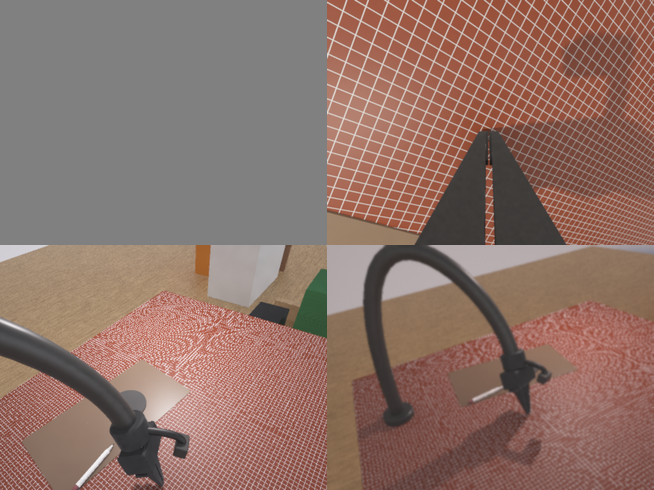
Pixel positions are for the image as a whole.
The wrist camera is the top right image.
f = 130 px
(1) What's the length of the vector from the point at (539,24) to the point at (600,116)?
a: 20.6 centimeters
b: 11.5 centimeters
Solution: b
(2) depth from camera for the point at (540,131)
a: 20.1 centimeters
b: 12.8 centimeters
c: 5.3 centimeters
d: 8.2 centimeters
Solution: b
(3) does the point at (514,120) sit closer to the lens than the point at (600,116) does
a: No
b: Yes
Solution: b
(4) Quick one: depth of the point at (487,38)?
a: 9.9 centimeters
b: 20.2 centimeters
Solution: a
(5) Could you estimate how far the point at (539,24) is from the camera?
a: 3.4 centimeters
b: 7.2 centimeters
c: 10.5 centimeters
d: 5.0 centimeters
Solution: c
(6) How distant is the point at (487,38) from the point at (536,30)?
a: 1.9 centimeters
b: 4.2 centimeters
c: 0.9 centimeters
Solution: b
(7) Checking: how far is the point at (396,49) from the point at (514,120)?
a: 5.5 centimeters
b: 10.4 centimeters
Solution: b
